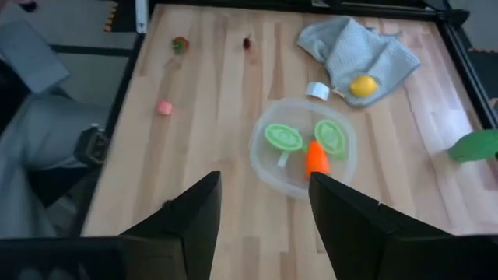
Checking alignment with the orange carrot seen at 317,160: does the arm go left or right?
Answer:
Pretty sure it's right.
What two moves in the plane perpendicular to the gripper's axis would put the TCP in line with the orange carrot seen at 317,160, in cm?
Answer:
It's 10.3 cm to the right and 12.6 cm down.
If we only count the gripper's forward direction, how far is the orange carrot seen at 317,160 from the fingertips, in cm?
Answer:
About 28.7 cm.
